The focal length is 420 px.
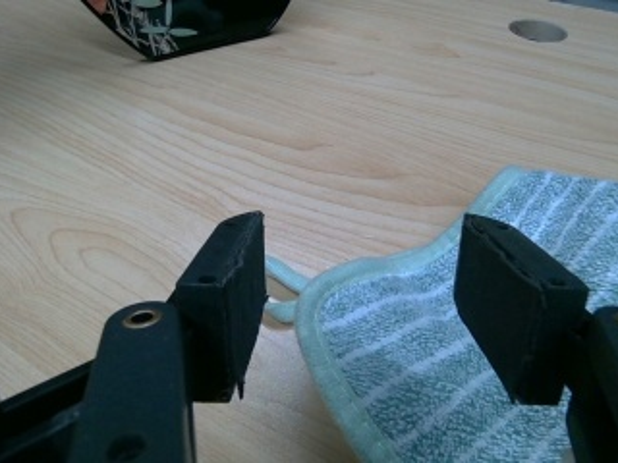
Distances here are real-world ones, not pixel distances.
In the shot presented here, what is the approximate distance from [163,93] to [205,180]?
10.4 cm

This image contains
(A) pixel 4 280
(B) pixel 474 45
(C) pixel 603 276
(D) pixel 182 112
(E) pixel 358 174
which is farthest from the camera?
(B) pixel 474 45

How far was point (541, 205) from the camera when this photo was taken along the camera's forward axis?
0.167 m

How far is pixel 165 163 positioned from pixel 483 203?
0.560 ft

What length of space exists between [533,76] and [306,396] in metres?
0.288

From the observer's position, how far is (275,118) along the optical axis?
26.9 centimetres

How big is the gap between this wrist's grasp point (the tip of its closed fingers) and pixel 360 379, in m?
0.038

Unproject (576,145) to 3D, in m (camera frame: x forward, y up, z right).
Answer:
(0.244, 0.052, 0.161)

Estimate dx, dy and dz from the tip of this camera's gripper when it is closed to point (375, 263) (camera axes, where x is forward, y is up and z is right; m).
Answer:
(0.054, -0.006, 0.013)

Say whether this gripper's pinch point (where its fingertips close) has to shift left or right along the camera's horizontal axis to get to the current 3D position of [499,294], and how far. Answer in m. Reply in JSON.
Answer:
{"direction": "right", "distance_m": 0.024}

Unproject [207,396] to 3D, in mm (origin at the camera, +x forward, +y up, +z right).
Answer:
(79, -31, -19)

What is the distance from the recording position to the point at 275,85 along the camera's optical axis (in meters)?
0.299

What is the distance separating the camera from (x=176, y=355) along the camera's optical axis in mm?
61

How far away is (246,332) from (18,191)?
20.2 centimetres

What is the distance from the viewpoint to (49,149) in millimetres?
252

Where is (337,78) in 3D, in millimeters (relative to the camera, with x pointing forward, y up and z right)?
(305, 112, 21)

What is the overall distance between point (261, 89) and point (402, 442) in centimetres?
24.7

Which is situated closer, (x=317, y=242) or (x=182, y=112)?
(x=317, y=242)

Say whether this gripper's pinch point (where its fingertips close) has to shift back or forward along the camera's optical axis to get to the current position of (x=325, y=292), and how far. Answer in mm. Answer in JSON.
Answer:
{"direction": "forward", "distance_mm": 29}

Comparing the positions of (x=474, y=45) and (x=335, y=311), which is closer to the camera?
(x=335, y=311)

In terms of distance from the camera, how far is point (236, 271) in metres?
0.080

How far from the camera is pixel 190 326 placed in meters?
0.074

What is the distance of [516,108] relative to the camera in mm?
273

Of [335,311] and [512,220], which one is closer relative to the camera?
[335,311]

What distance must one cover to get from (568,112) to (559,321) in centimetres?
25.6

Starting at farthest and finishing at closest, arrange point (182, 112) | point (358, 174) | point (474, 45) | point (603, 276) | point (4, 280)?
1. point (474, 45)
2. point (182, 112)
3. point (358, 174)
4. point (4, 280)
5. point (603, 276)

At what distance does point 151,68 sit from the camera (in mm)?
319
